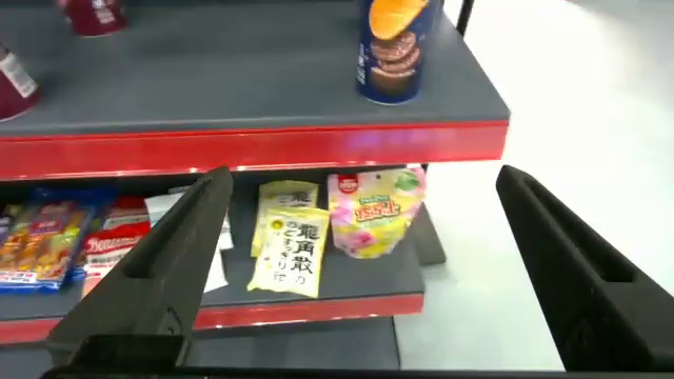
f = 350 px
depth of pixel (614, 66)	228.7 cm
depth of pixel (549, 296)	9.4 cm
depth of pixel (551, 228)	9.3 cm
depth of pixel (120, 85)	36.7 cm
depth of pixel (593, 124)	197.2 cm
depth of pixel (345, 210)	62.2 cm
